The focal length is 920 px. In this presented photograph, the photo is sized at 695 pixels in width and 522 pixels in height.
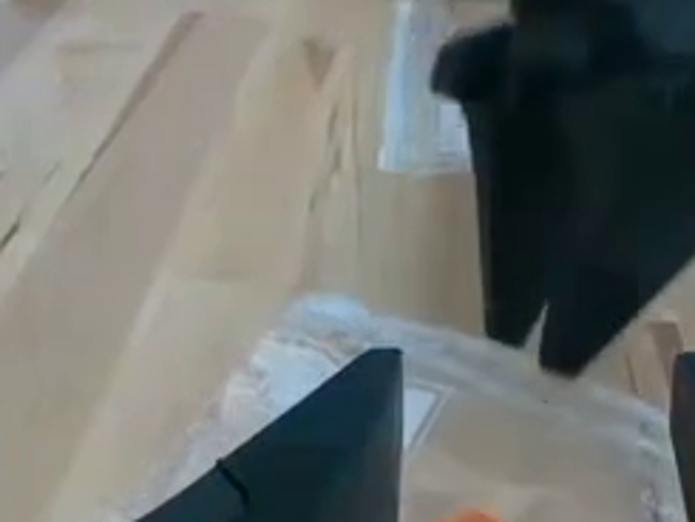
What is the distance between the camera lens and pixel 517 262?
27.3 centimetres

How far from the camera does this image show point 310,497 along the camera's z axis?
69 millimetres

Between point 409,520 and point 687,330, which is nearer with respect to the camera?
point 409,520

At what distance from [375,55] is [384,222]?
0.131 metres

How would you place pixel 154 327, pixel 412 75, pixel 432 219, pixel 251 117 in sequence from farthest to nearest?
pixel 412 75
pixel 251 117
pixel 432 219
pixel 154 327

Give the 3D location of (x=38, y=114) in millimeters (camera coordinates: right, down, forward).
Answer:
(-125, -60, 393)

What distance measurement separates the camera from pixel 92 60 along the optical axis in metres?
0.431

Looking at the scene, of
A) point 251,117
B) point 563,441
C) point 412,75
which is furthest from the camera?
point 412,75

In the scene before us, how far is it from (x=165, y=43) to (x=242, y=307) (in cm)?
18.8

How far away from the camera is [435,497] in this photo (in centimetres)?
24.9

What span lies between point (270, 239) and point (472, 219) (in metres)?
0.075

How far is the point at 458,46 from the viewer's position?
30.6 cm

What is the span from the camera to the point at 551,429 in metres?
0.268

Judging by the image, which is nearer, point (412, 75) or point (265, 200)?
point (265, 200)

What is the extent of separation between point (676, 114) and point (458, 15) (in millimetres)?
284

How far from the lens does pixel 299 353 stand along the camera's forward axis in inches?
11.46

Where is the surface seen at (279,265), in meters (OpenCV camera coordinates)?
(-0.022, 0.001, 0.324)

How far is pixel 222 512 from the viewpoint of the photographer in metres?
0.068

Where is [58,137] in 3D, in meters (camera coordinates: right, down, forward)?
(-0.113, -0.049, 0.381)

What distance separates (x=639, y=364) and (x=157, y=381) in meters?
0.150

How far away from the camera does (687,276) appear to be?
32.2 centimetres

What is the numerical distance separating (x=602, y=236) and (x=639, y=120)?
0.104 feet
